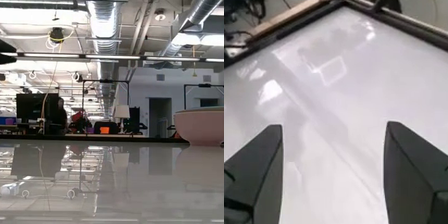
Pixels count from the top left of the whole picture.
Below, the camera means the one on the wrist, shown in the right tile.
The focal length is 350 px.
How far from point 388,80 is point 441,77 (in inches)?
3.29

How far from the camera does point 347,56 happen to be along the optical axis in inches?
28.95

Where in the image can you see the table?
(287, 117)

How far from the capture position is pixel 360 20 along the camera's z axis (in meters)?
0.848

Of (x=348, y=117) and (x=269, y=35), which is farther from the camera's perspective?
(x=269, y=35)

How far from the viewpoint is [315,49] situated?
2.625 feet

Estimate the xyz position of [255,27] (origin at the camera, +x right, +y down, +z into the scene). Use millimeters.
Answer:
(-230, -238, 957)

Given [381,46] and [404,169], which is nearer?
[404,169]

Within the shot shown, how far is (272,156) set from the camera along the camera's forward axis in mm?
89

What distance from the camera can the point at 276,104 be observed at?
2.203 ft

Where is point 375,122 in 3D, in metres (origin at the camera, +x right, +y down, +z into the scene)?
(0.057, 0.014, 0.551)

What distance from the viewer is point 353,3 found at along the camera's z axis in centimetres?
91.4

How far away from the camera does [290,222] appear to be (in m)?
0.448

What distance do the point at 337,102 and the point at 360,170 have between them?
0.166 m

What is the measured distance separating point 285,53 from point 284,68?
0.072 meters

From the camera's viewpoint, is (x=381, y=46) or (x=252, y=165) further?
(x=381, y=46)

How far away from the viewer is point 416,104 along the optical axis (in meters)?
0.559

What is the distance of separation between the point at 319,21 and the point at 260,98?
317 mm
